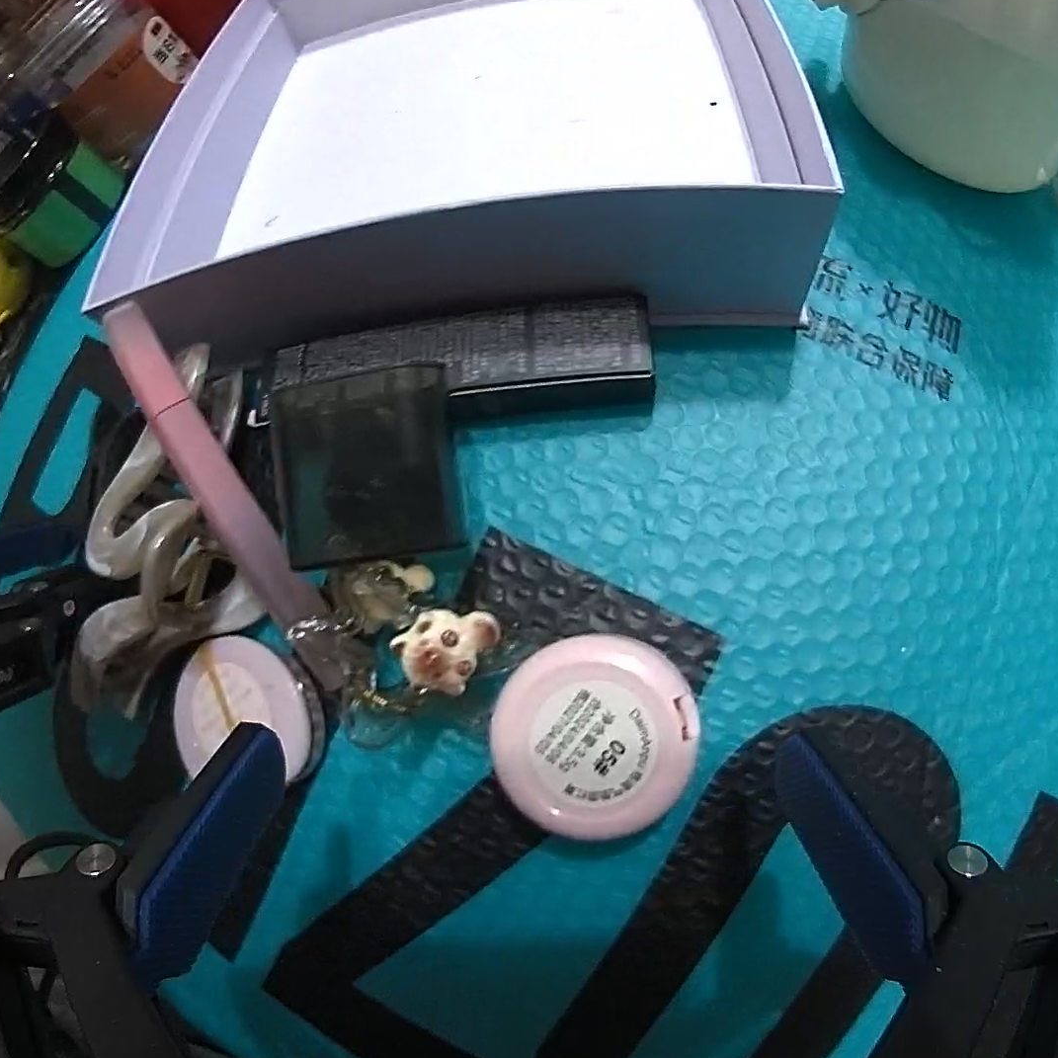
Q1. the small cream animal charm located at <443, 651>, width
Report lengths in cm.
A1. ~1.7 centimetres.

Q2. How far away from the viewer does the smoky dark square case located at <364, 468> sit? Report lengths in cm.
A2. ~13.3 centimetres.

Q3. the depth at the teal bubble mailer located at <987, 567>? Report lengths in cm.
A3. ~13.5 centimetres.

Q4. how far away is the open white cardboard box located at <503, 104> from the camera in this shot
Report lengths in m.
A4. ~0.192 metres.

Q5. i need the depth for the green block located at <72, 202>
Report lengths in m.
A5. ~0.217 metres.

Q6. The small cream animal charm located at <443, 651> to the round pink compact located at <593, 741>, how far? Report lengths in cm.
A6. ~3.9 centimetres.

